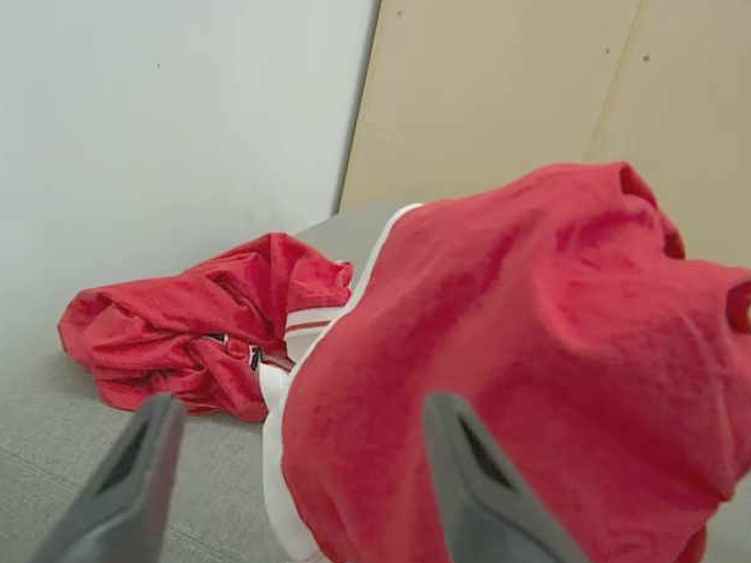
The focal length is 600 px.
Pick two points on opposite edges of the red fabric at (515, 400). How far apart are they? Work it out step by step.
Real size ≈ 12.2 cm
Edge pixels: (361, 298), (704, 526)
Apparent size = √((704 − 361)² + (526 − 298)²) = 412 px
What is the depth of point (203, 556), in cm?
37.6
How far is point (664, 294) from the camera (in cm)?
15.4
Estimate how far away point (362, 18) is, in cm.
144.8
